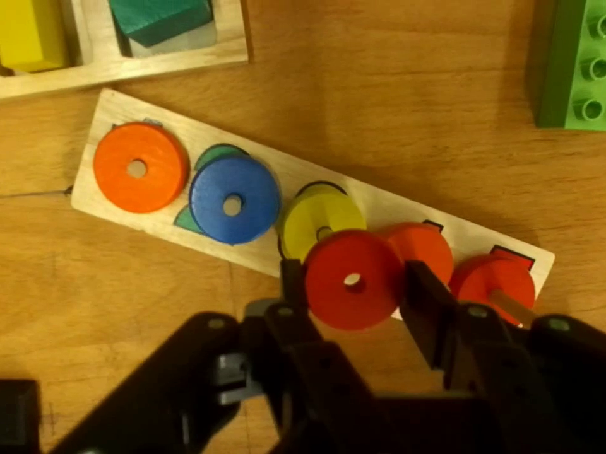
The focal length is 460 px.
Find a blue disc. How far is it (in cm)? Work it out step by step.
Pixel: (233, 178)
Opposite edges: (210, 162), (259, 236)
Size in the image = √((259 − 210)² + (236 − 162)²) = 89 px
Physical size ≈ 3.7 cm
Distance = focal length × physical size / size in the image = 460 × 3.7 / 89 = 19.1 cm
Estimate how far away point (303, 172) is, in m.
0.200
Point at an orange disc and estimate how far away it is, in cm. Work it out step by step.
Pixel: (138, 144)
Opposite edges: (93, 168), (188, 168)
Size in the image = 188 − 93 = 95 px
Physical size ≈ 3.8 cm
Distance = focal length × physical size / size in the image = 460 × 3.8 / 95 = 18.4 cm
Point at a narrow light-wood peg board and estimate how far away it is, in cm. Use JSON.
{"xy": [387, 209], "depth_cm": 20.5}
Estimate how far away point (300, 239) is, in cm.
19.5
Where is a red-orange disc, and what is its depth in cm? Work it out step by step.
Pixel: (354, 275)
Opposite edges: (353, 229), (353, 330)
Size in the image = 330 − 229 = 101 px
Physical size ≈ 3.5 cm
Distance = focal length × physical size / size in the image = 460 × 3.5 / 101 = 15.9 cm
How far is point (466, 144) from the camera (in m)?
0.213
